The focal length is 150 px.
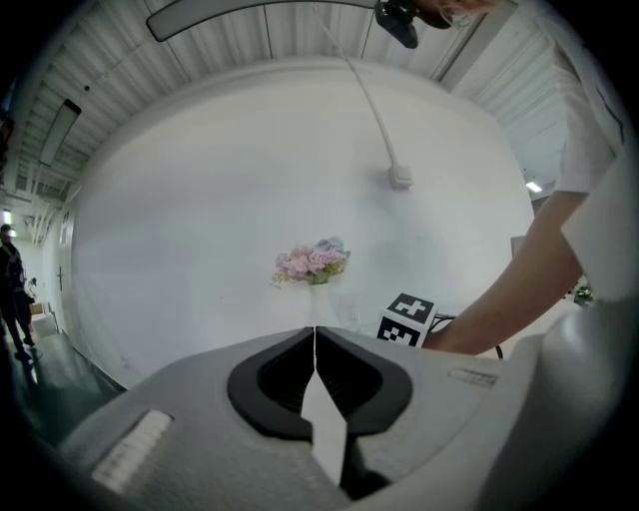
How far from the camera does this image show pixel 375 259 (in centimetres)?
54.8

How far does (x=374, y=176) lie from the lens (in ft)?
1.87

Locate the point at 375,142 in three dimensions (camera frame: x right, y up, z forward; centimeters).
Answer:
(28.5, 51.8, 58.3)

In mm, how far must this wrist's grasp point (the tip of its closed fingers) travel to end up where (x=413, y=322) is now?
114

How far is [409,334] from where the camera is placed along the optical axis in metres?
0.14

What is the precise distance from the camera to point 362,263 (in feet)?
1.79

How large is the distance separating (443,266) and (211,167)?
1.14 m

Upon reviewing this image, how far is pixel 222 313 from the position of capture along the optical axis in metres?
0.51

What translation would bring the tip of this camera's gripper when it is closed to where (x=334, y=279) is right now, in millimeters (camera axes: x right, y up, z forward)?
(65, -45, 428)

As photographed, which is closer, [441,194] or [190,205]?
[190,205]

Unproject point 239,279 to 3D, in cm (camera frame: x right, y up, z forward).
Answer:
(-28.2, -10.1, 52.3)

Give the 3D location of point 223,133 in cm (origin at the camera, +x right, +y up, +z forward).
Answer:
(-45.4, 59.5, 56.0)

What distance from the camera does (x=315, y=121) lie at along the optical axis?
57.8cm

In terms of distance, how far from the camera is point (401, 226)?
1.840ft

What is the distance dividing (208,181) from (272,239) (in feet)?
1.34

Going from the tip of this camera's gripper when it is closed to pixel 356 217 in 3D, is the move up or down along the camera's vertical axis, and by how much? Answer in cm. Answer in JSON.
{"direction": "up", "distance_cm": 19.1}

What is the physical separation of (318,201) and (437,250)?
56.3 cm

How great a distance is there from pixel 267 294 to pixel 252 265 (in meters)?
0.12

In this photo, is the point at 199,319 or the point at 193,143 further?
the point at 193,143

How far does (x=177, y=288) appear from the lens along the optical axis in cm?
50.9

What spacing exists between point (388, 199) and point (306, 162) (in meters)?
0.37

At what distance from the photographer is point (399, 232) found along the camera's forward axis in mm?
559

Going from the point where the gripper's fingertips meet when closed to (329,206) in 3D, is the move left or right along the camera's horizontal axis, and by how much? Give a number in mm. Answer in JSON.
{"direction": "right", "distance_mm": 49}

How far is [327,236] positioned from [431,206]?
0.51m
